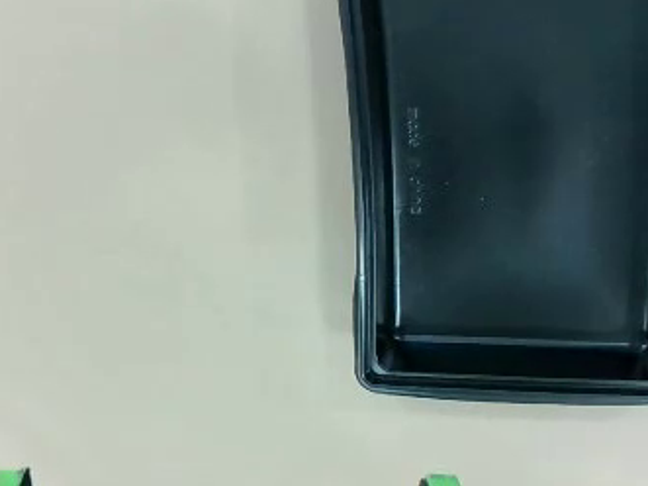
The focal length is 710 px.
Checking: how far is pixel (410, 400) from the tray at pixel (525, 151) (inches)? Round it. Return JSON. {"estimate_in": 5}
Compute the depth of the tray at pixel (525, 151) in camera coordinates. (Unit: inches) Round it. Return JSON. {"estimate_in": 11}
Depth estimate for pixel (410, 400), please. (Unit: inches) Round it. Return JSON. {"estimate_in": 13}
